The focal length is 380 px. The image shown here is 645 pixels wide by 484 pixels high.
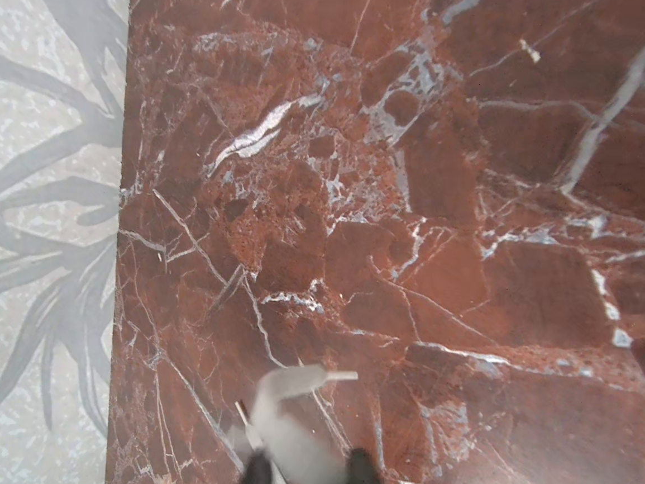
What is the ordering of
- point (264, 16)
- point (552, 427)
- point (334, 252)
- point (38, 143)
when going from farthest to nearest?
point (38, 143) > point (264, 16) > point (334, 252) > point (552, 427)

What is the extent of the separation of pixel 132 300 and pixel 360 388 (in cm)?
29.1

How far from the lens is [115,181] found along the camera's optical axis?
18.50 inches

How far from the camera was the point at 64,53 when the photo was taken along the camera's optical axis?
1.347 ft

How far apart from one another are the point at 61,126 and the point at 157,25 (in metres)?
0.166

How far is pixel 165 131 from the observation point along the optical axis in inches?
13.86

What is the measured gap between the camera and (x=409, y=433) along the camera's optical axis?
0.197m

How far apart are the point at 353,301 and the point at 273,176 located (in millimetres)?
100

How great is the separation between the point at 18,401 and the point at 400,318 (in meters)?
0.474

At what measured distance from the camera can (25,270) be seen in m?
0.410

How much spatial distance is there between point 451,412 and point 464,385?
15mm

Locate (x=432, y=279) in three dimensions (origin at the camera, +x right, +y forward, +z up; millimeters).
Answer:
(54, 190, -18)

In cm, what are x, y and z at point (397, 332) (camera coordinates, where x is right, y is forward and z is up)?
(3.9, 20.2, -4.5)

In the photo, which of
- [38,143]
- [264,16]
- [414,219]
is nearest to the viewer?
[414,219]

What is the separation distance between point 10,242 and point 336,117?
0.394 meters

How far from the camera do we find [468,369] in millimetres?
179

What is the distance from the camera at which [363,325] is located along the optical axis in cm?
21.5

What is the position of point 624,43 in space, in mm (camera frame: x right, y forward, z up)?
(110, 146, 68)

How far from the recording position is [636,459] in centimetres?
14.2

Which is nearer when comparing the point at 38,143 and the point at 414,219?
the point at 414,219

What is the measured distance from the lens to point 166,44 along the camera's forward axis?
0.350 meters

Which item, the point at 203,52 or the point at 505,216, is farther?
the point at 203,52

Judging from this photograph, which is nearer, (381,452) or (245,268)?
(381,452)
